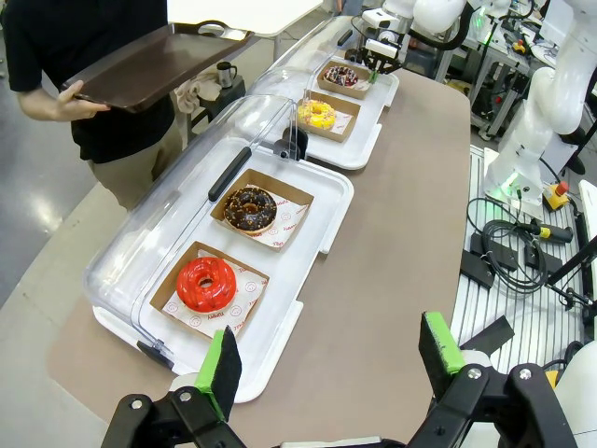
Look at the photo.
Question: Which side of the brown cardboard tray at (142, 72) would you tap to send it away from the middle of the picture, left or right?
Answer: right

Question: Which side of the red donut at (206, 284) would you tap to send it away from the middle of the picture, right or left?
Answer: right

Question: Turning the photo upside down by flipping it top to bottom, on which side would the red donut at (206, 284) appear, left or right?
Answer: left

